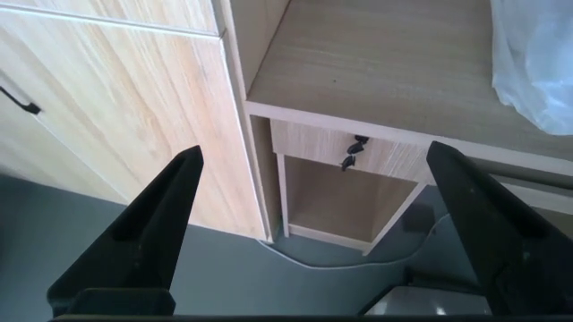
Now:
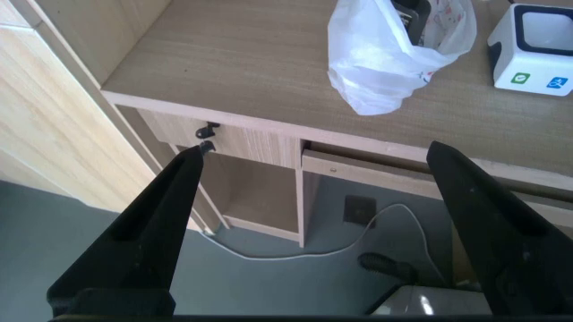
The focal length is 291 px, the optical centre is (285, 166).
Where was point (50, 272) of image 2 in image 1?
hidden
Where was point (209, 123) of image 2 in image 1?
[357, 137]
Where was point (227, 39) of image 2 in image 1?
[366, 47]
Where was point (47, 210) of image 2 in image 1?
[88, 216]
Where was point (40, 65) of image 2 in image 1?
[197, 74]
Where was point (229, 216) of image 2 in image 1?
[295, 225]
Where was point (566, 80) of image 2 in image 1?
out of view
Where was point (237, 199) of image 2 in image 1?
[302, 207]
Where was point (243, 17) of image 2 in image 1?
[373, 23]
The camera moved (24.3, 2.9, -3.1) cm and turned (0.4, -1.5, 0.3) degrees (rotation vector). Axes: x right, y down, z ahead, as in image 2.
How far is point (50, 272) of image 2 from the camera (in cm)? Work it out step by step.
Same point in image 1: hidden, so can't triangulate
Depth ~ 107.2 cm
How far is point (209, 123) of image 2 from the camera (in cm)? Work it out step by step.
Same point in image 1: (357, 137)
Lens distortion: small
Corrected for the turn = (357, 137) rotated by (-0.4, 1.5, -0.3) degrees = (365, 138)
Shift in x = 365 - 209 = 156 px
Pixels from centre = 365 - 285 = 80 px
Depth = (focal length * move right - pixels from centre * move ahead) / shift = (291 * 24.3 - 80 * (-3.1)) / 156 = (7071.3 - (-248)) / 156 = 7319.3 / 156 = 46.9 cm
